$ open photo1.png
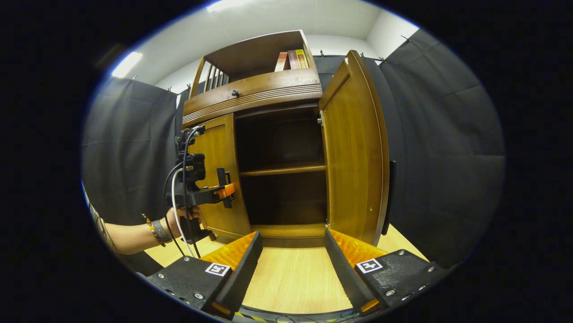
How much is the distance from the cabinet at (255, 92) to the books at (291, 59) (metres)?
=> Around 0.365 m
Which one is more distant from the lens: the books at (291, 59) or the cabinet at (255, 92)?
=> The books
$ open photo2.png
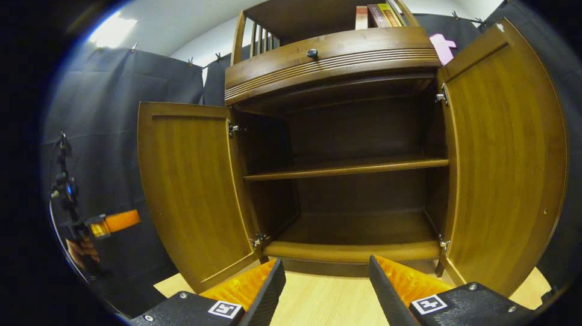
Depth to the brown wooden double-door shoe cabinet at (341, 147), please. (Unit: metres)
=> Around 0.821 m
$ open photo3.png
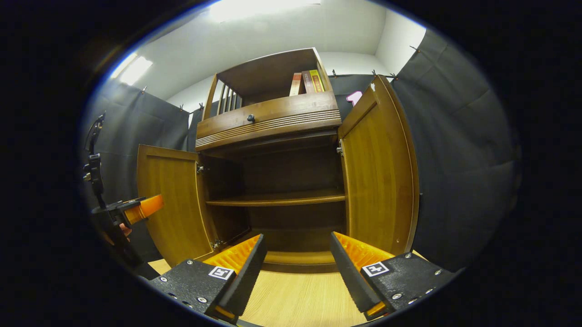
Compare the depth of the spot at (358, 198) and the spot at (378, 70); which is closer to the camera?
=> The spot at (358, 198)
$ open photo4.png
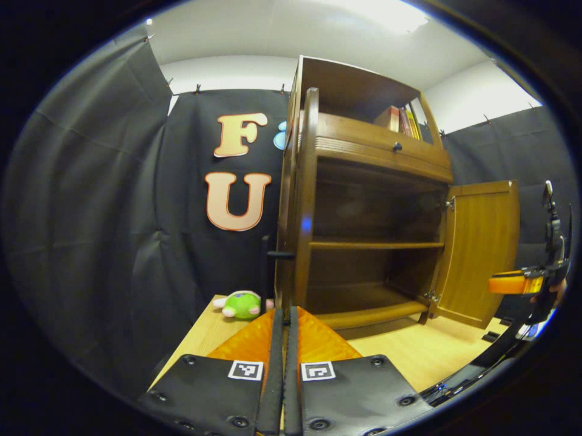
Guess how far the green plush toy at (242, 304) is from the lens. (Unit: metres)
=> Around 0.618 m
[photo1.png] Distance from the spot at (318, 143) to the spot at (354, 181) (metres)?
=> Around 0.630 m
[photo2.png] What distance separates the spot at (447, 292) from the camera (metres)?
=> Around 0.050 m
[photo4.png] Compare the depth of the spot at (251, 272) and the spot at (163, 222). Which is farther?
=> The spot at (251, 272)
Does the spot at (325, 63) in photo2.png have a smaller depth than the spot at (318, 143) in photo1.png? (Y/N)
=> Y
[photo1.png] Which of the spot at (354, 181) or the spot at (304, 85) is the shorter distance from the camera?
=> The spot at (354, 181)
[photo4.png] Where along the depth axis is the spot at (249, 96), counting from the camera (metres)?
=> Around 0.946 m
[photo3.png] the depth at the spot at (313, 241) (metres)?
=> Around 0.654 m
